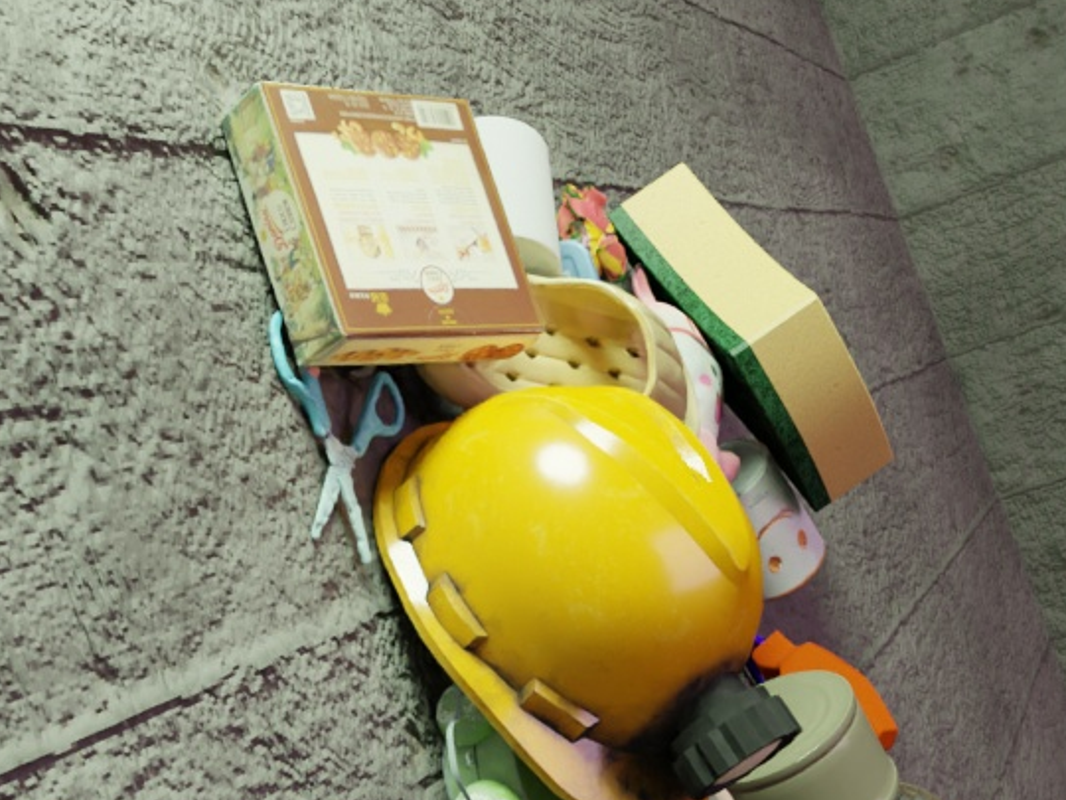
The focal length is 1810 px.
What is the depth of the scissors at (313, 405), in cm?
92.7
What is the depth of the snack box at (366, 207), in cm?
95.1
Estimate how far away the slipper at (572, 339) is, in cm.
108.0
